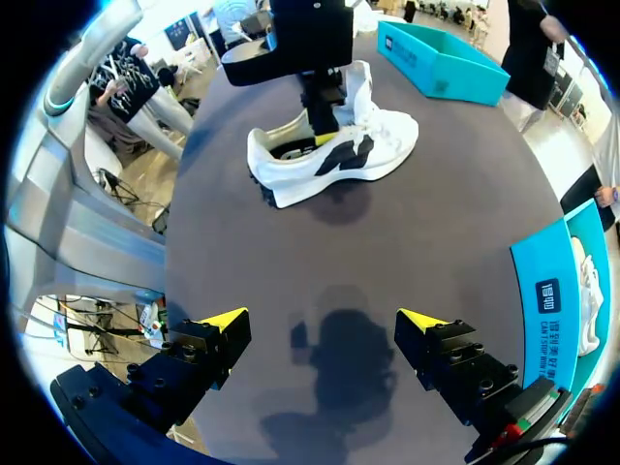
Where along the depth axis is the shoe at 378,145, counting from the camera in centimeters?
around 27.5 cm

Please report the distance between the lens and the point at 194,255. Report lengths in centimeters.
around 31.0 cm

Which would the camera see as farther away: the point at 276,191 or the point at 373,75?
the point at 373,75

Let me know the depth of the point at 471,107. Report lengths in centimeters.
around 36.9 cm

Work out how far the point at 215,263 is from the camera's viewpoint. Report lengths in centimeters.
around 30.2 cm

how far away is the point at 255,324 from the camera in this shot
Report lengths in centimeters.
around 26.6 cm

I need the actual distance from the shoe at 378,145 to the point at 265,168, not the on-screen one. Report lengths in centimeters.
around 16.6 cm

